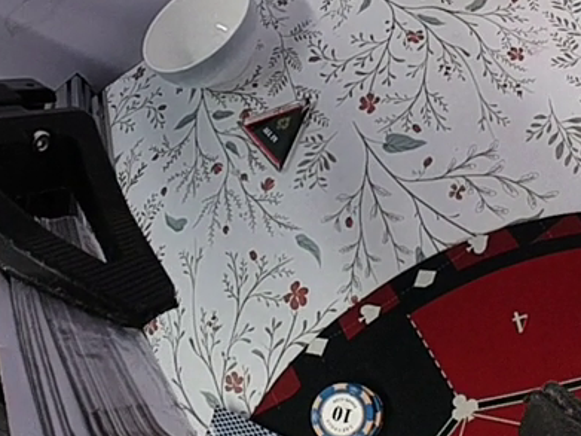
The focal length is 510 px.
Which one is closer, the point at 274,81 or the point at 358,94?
the point at 358,94

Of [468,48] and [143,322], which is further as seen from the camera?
[468,48]

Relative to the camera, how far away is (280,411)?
0.32 meters

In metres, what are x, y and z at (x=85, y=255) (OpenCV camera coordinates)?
(-0.046, 0.009, 0.108)

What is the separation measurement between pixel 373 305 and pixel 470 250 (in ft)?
0.24

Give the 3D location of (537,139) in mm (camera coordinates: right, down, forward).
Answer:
(173, -52, 324)

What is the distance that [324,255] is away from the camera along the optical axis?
360 mm

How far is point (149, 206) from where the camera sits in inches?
17.86

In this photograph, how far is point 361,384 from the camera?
0.31 m

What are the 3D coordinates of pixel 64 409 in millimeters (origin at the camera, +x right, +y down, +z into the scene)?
(-38, 33, 75)

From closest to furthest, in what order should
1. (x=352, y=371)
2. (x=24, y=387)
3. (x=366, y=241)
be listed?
(x=24, y=387) → (x=352, y=371) → (x=366, y=241)

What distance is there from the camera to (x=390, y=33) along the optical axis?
41.8 centimetres

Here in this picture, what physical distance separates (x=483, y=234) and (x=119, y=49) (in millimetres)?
508

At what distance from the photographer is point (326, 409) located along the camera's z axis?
0.30 metres

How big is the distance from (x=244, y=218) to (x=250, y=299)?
68 mm

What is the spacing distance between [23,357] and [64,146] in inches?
2.92

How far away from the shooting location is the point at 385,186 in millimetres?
361

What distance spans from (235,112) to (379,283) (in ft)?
0.71

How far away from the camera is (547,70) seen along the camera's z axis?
33.9 cm

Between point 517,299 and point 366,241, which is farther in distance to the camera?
point 366,241

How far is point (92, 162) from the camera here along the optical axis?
136 mm

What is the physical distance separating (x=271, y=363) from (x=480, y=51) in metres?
0.29

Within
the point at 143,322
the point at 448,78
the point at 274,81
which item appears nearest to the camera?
the point at 143,322
